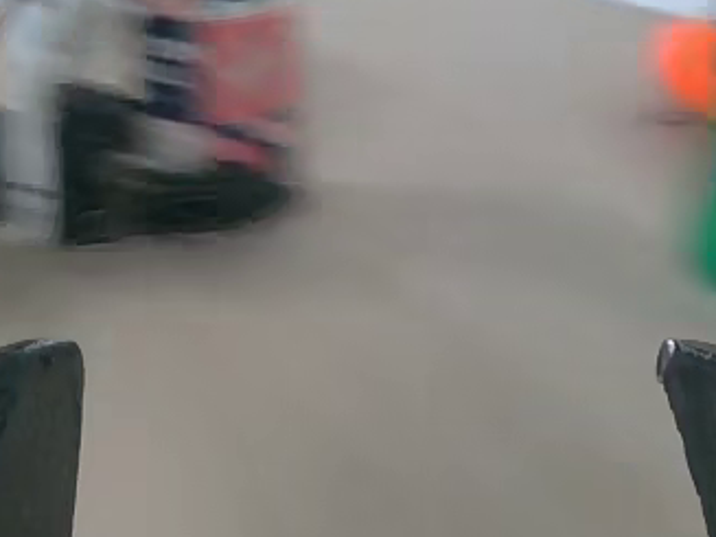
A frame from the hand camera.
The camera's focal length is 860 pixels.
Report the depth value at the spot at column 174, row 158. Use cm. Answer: Estimated at 34.9 centimeters.
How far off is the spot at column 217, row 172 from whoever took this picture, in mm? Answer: 347 millimeters, roughly.
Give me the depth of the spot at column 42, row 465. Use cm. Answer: About 7.9 centimeters from the camera.
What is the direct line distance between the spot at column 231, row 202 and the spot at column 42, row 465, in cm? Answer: Roughly 28.0 centimeters in a straight line.
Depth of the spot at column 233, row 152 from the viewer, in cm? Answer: I'd say 34.3 centimeters.
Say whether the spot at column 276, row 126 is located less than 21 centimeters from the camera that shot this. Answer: No.
